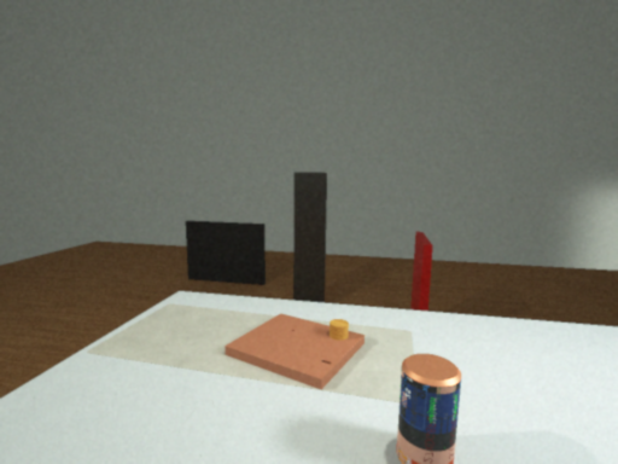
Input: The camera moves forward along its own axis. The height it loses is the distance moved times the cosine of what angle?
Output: 80 degrees
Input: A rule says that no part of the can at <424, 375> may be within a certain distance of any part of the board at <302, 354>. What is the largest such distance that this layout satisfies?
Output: 15 cm
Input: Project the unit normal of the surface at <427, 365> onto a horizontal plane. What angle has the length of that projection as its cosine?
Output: 90 degrees
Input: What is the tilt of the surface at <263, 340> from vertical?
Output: 90 degrees
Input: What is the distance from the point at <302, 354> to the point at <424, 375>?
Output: 29 cm
